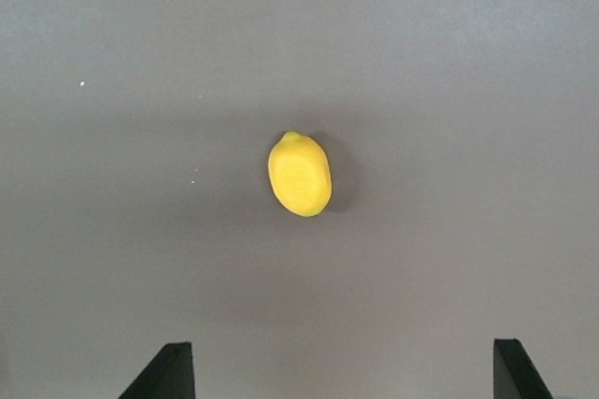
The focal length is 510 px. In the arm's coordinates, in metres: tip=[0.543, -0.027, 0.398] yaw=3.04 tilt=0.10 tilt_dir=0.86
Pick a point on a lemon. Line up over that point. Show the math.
Lemon: pixel (299, 169)
Going straight down, the gripper lands at: (384, 146)
Gap right in the image ≈ -0.083 m
Gap up in the image ≈ -0.014 m
Image right, in the arm's axes = (cos(yaw), sin(yaw)) = (cos(3.04), sin(3.04)) = (-0.995, 0.101)
Image up, in the arm's axes = (-sin(yaw), cos(yaw)) = (-0.101, -0.995)
Move = gap right × image right + gap up × image up = -0.083 × (-0.995, 0.101) + (-0.014) × (-0.101, -0.995) = (0.084, 0.006) m
Goal = tip + move = (0.543, -0.027) + (0.084, 0.006) = (0.627, -0.021) m
Distance to move = √(0.084² + 0.006²) = 0.084 m
Lined up before moving (within 0.02 m)? 0.084 ≥ 0.02, so no
